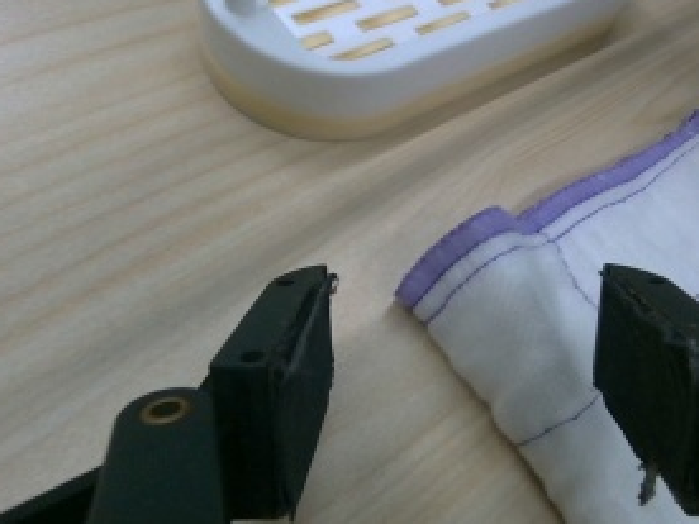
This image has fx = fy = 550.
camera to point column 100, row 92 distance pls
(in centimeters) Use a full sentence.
From where the picture was taken, point column 100, row 92 is about 15.0 centimeters away.
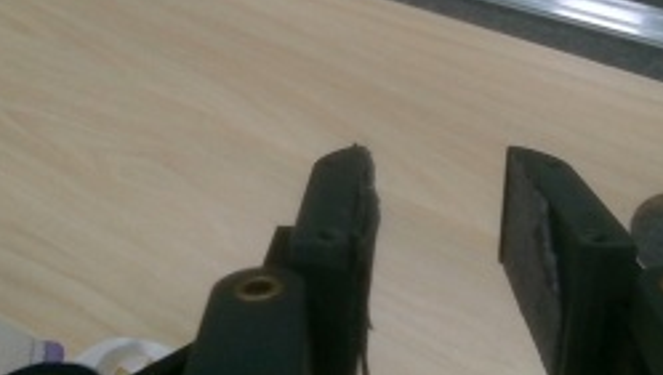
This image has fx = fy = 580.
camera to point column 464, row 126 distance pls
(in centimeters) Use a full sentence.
From where the picture was taken, point column 464, row 126 is about 30.8 centimeters away.
